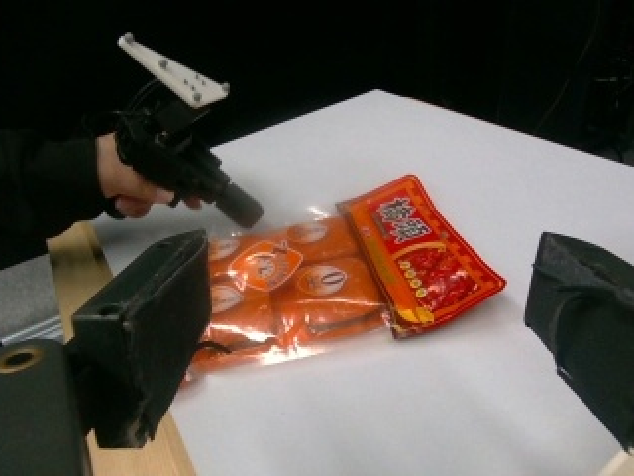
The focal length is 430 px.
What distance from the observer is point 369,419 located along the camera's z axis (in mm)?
260

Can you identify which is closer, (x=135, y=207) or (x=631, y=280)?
(x=631, y=280)

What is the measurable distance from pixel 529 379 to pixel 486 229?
0.537 ft

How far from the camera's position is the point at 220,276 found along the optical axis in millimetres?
371

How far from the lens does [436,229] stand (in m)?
0.358

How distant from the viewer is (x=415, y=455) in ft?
0.783

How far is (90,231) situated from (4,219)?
123mm

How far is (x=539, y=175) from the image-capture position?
45.9 centimetres

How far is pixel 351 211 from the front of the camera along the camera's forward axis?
408 millimetres

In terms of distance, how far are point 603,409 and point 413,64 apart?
5.655ft

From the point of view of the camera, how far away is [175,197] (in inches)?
15.04

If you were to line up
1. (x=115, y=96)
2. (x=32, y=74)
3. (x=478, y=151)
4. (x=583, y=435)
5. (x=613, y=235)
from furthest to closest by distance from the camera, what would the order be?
(x=115, y=96)
(x=32, y=74)
(x=478, y=151)
(x=613, y=235)
(x=583, y=435)

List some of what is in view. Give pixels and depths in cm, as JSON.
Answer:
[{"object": "red packet", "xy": [422, 254], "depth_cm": 34.2}, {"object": "orange bag", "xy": [292, 288], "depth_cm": 34.9}]

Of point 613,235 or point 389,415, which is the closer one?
point 389,415

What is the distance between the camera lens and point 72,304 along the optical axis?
1.318ft

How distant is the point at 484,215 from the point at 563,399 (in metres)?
0.200

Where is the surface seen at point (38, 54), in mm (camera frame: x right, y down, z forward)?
(-634, -418, 986)

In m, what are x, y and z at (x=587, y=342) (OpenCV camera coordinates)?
(0.049, 0.019, 0.077)
